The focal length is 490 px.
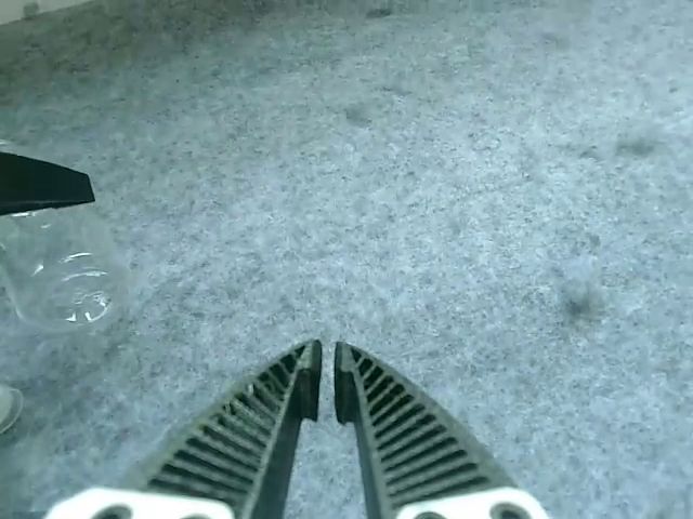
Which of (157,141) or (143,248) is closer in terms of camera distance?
(143,248)

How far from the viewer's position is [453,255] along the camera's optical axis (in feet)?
0.720

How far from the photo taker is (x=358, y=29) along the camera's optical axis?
329 mm

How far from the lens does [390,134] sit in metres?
0.269

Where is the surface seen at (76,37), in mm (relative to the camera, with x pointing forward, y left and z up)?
(330, 191, 151)

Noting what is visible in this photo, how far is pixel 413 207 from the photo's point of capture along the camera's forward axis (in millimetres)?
238

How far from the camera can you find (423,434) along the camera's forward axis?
0.092 metres

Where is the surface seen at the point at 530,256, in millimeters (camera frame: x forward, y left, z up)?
(218, -77, 1)

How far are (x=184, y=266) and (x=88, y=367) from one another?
0.056 metres

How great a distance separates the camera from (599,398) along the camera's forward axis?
0.594 feet

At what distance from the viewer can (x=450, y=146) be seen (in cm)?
26.2

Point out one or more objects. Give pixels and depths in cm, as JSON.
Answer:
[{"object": "bottle", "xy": [64, 278], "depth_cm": 21.9}]

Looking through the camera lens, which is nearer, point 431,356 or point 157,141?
point 431,356

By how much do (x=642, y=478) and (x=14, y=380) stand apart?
0.234 meters

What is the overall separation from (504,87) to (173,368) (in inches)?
9.30

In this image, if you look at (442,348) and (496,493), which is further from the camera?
(442,348)

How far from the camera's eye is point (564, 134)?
265 millimetres

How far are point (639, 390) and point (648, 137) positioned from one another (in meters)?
0.148
